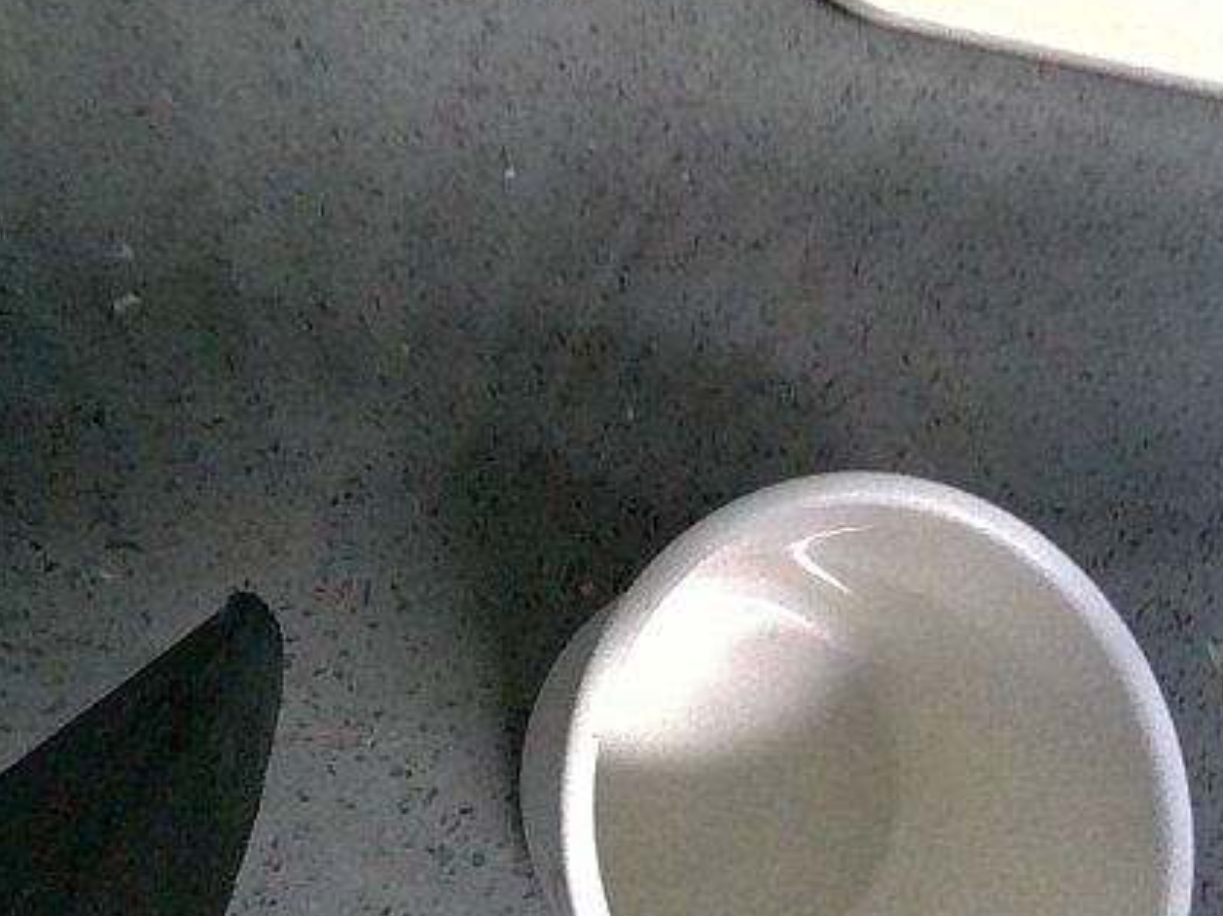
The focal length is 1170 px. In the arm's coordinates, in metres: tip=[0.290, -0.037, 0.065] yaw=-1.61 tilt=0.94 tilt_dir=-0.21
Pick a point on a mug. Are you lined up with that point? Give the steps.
Mug: at (856, 800)
Going straight down, the gripper lands at: (592, 724)
Error right in the picture ≈ 0.075 m
Error up in the picture ≈ -0.002 m
Picture right, in the arm's axes = (cos(yaw), sin(yaw)) = (cos(-1.61), sin(-1.61)) = (-0.039, -0.999)
Picture up, in the arm's axes = (-sin(yaw), cos(yaw)) = (0.999, -0.039)
Move = error right × picture right + error up × picture up = 0.075 × (-0.039, -0.999) + (-0.002) × (0.999, -0.039) = (-0.005, -0.075) m
New position = tip + move = (0.290, -0.037) + (-0.005, -0.075) = (0.285, -0.112) m
Distance to move = √((-0.005)² + (-0.075)²) = 0.075 m
Lined up (within 0.02 m)? 0.075 ≥ 0.02, so no
